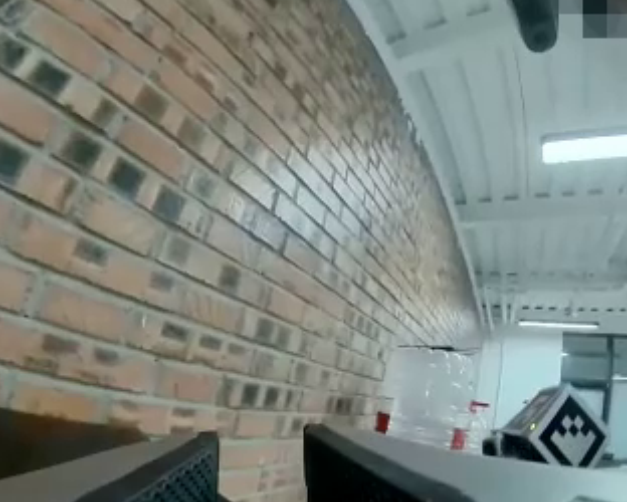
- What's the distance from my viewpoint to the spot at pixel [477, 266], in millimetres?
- 3850 millimetres
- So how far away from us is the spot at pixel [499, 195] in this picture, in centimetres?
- 262.2 centimetres
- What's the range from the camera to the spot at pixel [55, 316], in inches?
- 10.3 inches
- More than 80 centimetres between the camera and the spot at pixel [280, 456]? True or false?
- false
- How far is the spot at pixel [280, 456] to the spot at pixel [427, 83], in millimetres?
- 2091 millimetres
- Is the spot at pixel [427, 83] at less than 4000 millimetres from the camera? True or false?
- true
